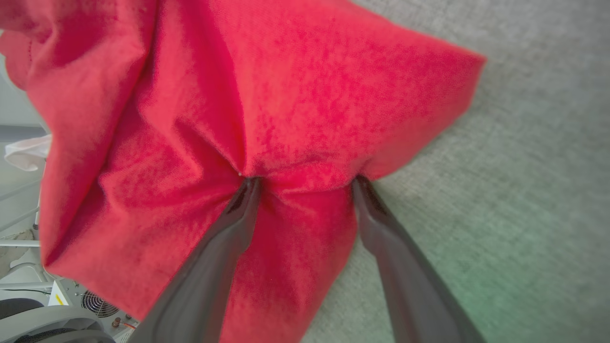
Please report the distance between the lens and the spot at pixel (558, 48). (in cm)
5cm
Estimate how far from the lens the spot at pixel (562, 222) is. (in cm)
6cm
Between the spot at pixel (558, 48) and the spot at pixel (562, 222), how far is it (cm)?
5cm
